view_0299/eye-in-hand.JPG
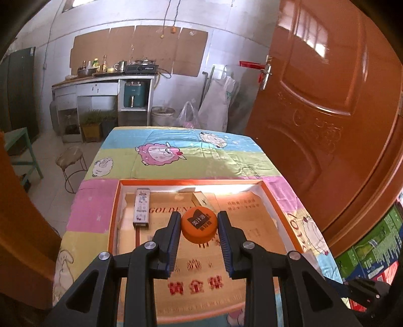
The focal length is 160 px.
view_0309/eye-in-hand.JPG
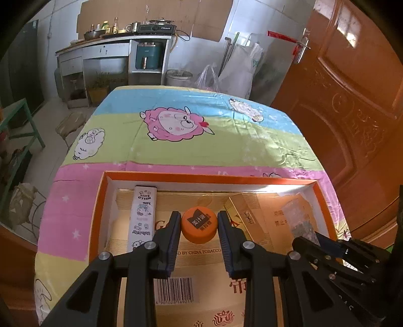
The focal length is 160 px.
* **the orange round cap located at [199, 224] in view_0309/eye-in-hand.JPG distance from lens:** 0.117 m.
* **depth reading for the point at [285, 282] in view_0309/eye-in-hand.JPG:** 0.057 m.
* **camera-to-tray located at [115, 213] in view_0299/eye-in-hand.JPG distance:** 0.207 m.
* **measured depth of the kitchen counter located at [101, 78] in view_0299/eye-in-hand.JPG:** 1.001 m.
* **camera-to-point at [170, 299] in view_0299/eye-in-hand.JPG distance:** 0.150 m.
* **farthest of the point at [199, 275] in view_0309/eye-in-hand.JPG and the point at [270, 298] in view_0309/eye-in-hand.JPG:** The point at [199, 275] in view_0309/eye-in-hand.JPG.
